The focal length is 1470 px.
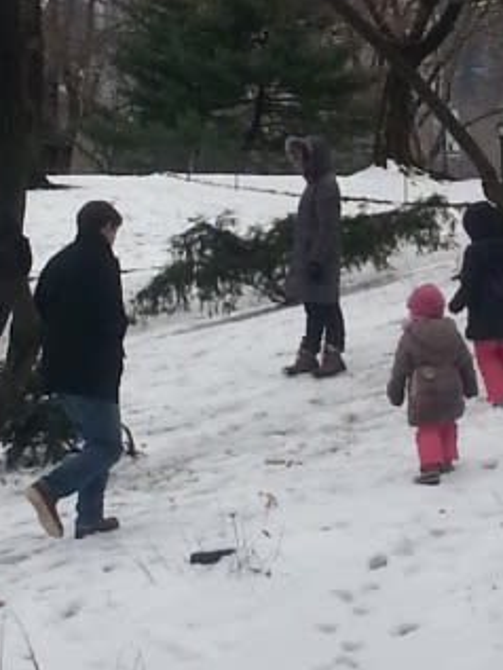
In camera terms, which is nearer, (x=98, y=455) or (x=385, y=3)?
(x=98, y=455)

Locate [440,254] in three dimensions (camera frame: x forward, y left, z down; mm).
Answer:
(15434, -1994, -846)

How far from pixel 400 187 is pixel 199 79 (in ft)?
26.6

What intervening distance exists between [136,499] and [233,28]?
76.8 ft

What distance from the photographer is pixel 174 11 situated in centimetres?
3211

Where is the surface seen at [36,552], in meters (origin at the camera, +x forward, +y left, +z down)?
(7.33, 1.05, 1.06)

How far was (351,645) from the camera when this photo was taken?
5425 millimetres

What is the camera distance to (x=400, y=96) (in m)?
28.4

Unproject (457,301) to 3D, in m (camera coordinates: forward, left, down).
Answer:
(8.88, -1.25, -0.20)

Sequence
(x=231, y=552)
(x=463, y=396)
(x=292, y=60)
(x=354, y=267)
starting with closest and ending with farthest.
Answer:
(x=231, y=552) → (x=463, y=396) → (x=354, y=267) → (x=292, y=60)

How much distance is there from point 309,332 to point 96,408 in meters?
3.84

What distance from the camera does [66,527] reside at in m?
7.86

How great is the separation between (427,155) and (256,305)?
1266 inches

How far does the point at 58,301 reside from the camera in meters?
7.35

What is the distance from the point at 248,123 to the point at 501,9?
793 centimetres

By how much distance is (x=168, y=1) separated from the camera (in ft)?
107

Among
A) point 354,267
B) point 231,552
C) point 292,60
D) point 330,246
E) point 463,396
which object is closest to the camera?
point 231,552

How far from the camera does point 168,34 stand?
31326 millimetres

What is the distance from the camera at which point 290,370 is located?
11061 mm

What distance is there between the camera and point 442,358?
25.1ft

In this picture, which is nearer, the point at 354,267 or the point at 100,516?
the point at 100,516

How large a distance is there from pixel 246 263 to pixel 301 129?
17.1 metres

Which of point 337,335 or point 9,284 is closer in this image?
point 9,284
